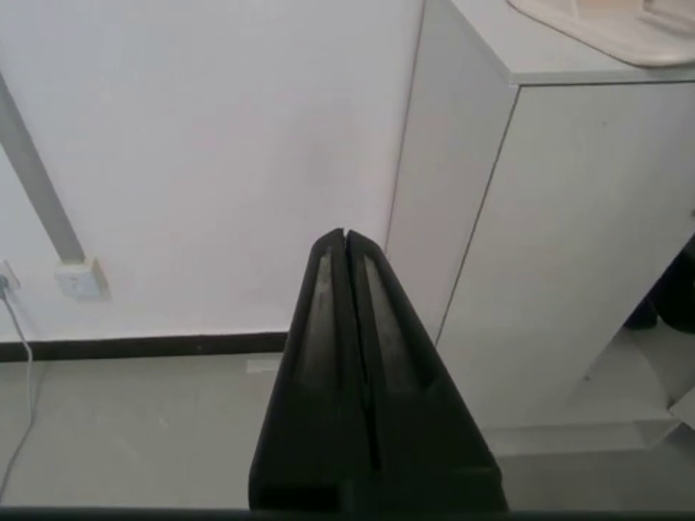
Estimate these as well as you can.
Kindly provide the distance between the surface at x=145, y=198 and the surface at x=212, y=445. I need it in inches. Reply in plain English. I'd say 15.9 inches.
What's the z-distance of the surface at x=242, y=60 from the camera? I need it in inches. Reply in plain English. 20.1 inches, roughly.
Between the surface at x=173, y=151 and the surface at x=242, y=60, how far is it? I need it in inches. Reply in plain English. That's roughly 5.6 inches.
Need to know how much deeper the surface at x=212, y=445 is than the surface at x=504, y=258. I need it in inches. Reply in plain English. The gap is 11.8 inches.
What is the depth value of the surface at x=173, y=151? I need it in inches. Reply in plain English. That's 22.3 inches.
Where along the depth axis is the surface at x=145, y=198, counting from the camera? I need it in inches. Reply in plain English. It's about 23.7 inches away.
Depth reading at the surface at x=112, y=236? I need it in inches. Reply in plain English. Estimated at 24.9 inches.
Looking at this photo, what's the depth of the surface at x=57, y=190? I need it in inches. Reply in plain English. I'd say 22.6 inches.
